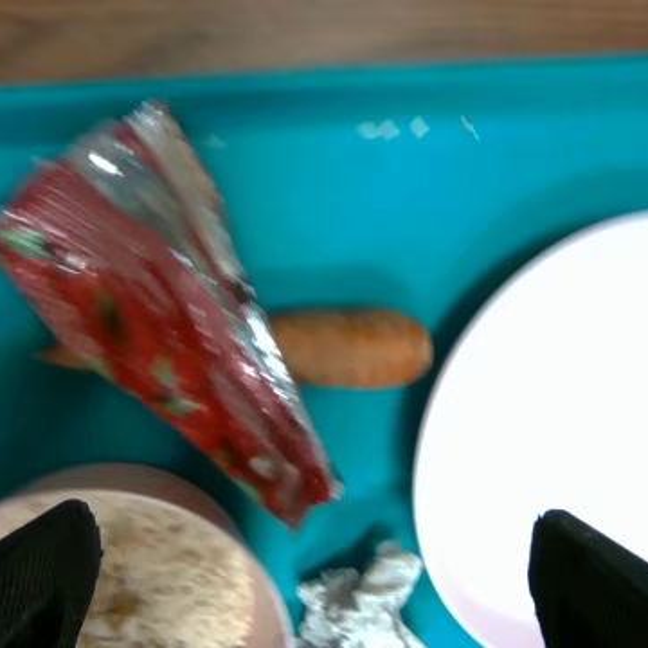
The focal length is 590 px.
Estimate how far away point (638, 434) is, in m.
0.236
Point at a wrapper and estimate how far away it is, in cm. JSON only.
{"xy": [105, 240], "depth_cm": 16.1}
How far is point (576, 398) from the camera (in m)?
0.227
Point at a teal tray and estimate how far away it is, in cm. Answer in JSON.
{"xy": [396, 222], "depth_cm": 20.7}
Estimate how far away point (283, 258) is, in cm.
20.2
